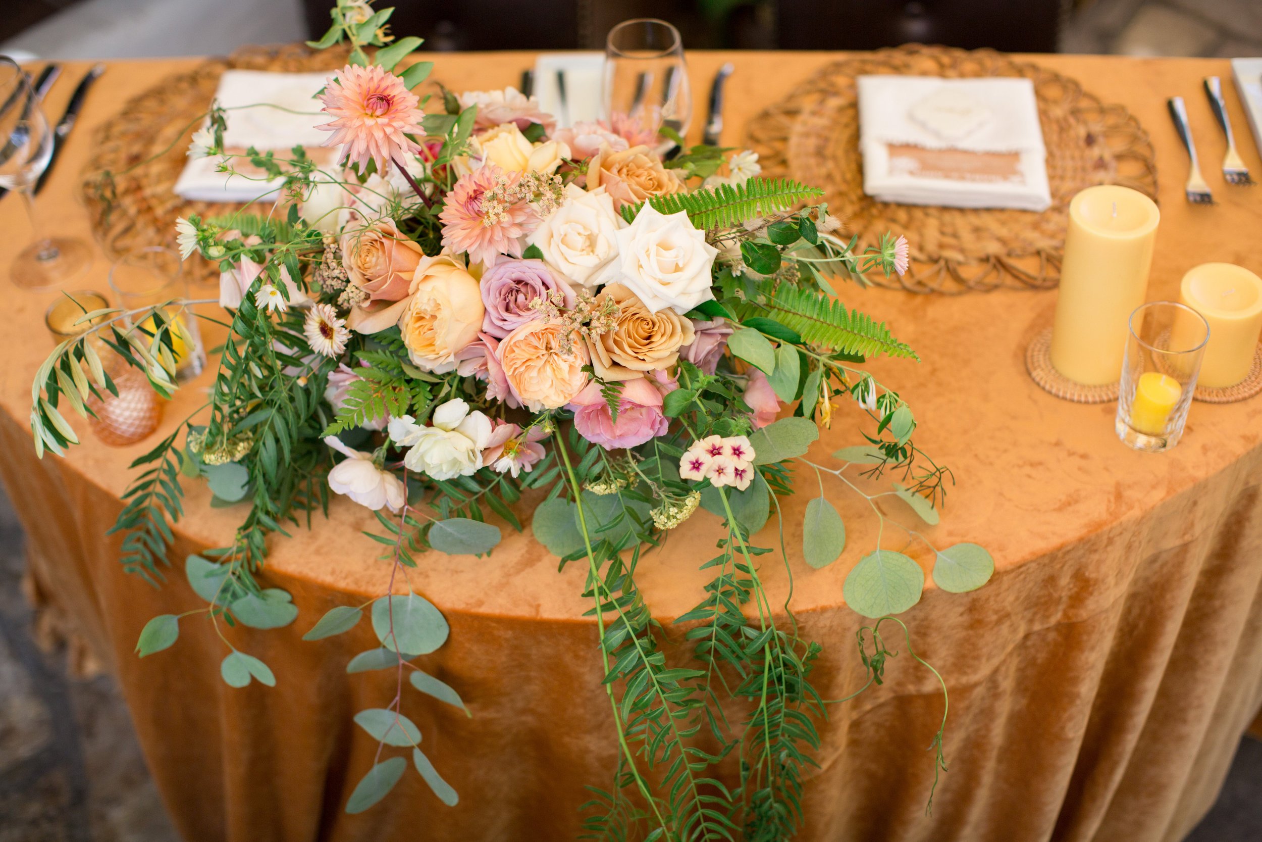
Is the width of the yellow pillar candle at (1102, 281) above 0.4 ft?
A) Yes
B) No
B)
Actual length of the yellow pillar candle at (1102, 281), please.
A) 0.9 ft
B) 0.5 ft
B)
Hey, how wide's the wine glass at (646, 80)?
A) 0.1 ft
B) 0.2 ft
B)
Counting whichever dimension is longest, which is bigger, the glass votive holder at (1159, 374) or the white folded napkin at (953, 142)?
A) the glass votive holder
B) the white folded napkin
B)
From the camera, how far is the glass votive holder at (1159, 374)?
A) 3.5 ft
B) 2.0 ft
A)
I'm wondering whether the glass votive holder at (1159, 374) is less wide than 0.1 ft.
A) Yes
B) No
B)
